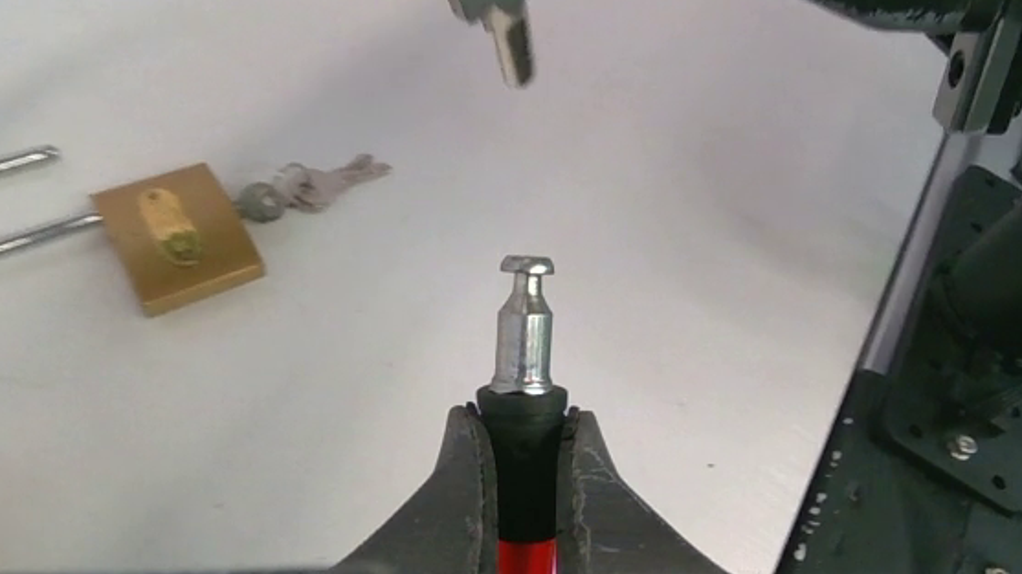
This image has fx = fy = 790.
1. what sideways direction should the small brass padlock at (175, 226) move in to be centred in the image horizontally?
right
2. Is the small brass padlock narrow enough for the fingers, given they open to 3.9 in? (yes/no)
yes
